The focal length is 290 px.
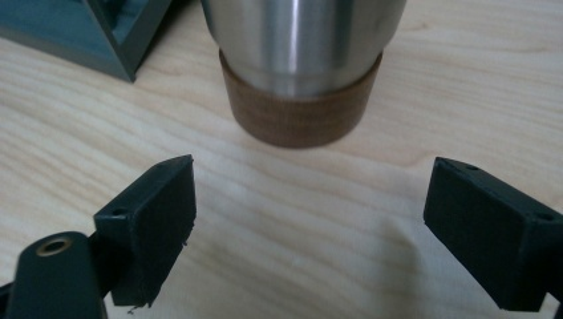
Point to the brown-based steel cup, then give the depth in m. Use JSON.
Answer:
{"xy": [302, 60], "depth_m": 0.091}

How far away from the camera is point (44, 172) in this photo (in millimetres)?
129

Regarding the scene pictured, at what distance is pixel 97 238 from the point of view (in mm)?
60

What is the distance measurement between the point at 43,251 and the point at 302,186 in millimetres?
87

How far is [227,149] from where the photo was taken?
5.24 inches

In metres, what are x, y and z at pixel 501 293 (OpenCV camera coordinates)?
(0.049, 0.030, 0.064)

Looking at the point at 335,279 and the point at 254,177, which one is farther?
the point at 254,177

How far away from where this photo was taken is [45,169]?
0.424ft

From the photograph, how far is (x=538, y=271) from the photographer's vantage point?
60mm

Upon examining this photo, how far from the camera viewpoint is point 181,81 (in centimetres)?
15.7

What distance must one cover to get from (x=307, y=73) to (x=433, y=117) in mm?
81

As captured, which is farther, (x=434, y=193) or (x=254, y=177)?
(x=254, y=177)

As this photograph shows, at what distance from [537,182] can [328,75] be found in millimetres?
103

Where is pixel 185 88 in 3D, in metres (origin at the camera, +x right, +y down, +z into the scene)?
(-0.051, -0.038, 0.155)

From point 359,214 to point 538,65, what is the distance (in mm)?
141

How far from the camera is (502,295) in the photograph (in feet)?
0.21

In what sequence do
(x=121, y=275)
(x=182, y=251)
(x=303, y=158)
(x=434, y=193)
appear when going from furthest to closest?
(x=303, y=158), (x=182, y=251), (x=434, y=193), (x=121, y=275)

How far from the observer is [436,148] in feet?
0.43
